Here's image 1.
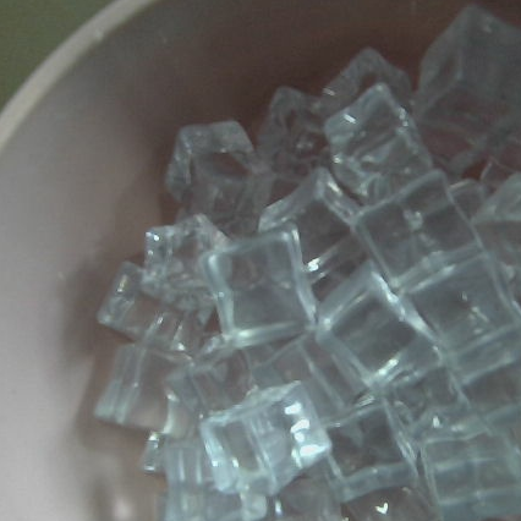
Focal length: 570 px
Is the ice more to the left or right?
right
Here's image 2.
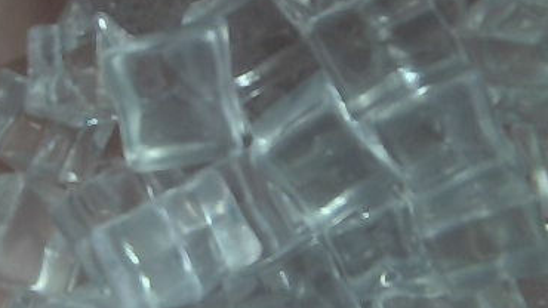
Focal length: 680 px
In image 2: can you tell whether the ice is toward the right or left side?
left
